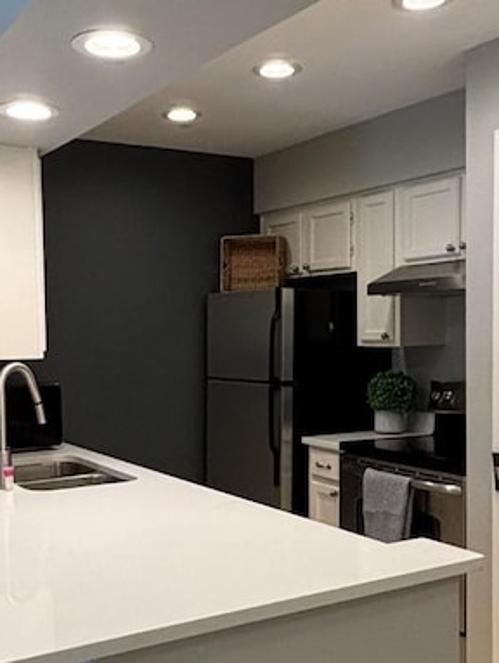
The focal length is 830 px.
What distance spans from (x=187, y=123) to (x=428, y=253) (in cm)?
126

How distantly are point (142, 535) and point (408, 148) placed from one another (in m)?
2.43

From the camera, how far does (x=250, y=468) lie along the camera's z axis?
4.17 m

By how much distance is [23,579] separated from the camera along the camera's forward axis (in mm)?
1587

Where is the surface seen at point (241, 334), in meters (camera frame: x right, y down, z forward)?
(-0.04, 0.02, 4.27)

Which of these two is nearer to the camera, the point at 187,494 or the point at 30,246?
the point at 187,494

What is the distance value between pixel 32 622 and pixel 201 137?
326 cm

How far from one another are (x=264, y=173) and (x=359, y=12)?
2084 millimetres

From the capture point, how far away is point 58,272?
4.16 meters

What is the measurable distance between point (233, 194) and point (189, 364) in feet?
3.25

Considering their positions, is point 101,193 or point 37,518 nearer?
point 37,518

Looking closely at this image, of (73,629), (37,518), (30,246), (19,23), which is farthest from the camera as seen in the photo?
(30,246)

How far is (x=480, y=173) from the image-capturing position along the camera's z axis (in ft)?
9.73

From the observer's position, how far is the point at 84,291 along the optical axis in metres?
4.23

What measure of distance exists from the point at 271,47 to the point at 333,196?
136 centimetres

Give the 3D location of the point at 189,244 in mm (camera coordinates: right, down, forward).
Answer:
(-332, -466, 4567)

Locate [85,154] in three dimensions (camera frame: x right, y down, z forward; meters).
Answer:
(-0.84, -0.89, 4.26)

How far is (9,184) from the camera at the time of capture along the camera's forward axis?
2.82 meters

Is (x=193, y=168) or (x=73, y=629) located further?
(x=193, y=168)

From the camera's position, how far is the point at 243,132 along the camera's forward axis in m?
4.16

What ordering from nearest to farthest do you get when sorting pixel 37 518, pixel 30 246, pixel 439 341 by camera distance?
pixel 37 518 → pixel 30 246 → pixel 439 341

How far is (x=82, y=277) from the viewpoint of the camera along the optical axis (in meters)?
4.23

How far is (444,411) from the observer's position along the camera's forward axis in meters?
3.77
